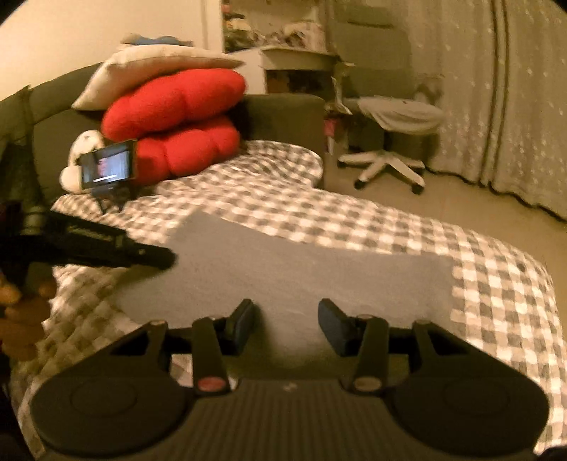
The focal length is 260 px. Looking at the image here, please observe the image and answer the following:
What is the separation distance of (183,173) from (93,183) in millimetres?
203

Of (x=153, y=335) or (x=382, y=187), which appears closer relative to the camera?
(x=153, y=335)

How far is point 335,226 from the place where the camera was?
0.34 meters

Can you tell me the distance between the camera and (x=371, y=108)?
3.563ft

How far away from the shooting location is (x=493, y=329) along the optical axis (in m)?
0.18

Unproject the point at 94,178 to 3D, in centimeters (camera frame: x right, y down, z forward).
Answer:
(-40.2, -13.5, 42.1)

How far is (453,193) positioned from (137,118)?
5.214 feet

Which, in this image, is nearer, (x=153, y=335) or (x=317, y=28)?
(x=153, y=335)

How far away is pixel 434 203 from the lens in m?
1.25

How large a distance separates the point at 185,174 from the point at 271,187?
215 millimetres

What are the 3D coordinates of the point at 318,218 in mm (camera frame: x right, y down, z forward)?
(38, -34, 352)

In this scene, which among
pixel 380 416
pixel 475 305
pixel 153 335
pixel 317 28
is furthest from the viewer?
pixel 317 28

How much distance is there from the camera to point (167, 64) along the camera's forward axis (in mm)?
463

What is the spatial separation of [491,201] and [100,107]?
1.95 metres

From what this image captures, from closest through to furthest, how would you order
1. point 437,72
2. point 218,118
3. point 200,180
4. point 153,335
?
1. point 153,335
2. point 200,180
3. point 218,118
4. point 437,72

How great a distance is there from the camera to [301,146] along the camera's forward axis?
67.1 cm

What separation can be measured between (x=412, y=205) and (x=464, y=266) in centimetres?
108.3

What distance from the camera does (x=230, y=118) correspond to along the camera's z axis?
66.5 centimetres

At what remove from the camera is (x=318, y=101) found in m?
0.66

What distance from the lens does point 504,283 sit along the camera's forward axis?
226 mm

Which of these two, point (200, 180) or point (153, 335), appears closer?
point (153, 335)

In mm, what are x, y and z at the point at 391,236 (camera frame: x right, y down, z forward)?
(126, -10, 310)

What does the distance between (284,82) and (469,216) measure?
1392mm
